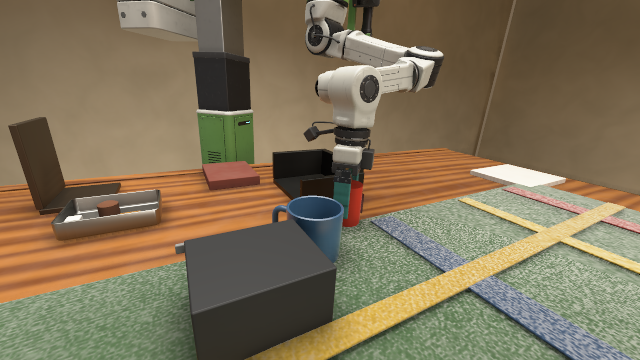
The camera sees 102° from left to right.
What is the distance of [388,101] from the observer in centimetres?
344.4

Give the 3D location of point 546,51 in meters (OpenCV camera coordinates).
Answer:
(3.123, -1.772, 3.579)

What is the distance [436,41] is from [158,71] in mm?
3372

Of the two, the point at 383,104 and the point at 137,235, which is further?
the point at 383,104

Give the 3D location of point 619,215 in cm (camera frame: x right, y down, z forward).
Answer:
(74.1, 8.8, 64.2)

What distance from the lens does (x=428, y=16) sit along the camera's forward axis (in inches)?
131.15

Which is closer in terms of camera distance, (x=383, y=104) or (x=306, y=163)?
(x=306, y=163)

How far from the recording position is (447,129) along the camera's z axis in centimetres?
419.9

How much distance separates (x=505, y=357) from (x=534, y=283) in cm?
17.1

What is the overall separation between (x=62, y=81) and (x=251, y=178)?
219.2cm

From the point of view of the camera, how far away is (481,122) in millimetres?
4585

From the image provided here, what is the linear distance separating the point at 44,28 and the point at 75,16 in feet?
0.69

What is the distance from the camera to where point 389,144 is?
3691 mm

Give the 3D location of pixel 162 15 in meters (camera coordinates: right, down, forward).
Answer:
(-0.578, -0.604, 0.953)

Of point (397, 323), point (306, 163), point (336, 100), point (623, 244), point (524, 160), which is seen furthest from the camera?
point (524, 160)

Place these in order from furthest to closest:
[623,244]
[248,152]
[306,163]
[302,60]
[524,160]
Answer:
[524,160]
[302,60]
[248,152]
[306,163]
[623,244]

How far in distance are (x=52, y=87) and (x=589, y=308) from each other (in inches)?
115.19

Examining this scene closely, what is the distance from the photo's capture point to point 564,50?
3417mm

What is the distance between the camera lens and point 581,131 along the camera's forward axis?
3.36 metres

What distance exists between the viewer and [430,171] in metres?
1.00

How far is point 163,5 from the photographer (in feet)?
3.12

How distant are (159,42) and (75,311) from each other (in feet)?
8.04
